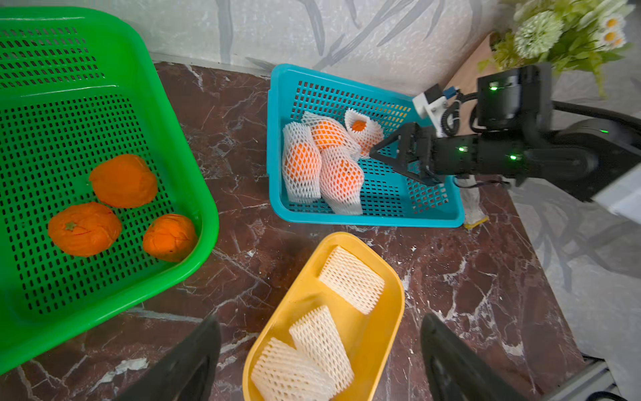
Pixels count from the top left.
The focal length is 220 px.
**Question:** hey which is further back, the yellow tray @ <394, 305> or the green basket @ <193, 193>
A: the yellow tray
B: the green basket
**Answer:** A

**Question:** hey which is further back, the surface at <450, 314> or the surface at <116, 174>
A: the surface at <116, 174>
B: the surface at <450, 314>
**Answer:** B

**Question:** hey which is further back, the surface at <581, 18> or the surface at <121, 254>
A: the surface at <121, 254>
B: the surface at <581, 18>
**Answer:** B

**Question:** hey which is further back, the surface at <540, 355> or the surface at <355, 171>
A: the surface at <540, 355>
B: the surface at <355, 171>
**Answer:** A

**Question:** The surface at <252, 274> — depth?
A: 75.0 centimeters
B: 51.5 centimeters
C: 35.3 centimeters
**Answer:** C

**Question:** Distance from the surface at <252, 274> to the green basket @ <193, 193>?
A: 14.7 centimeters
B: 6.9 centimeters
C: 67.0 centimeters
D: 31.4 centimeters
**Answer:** A

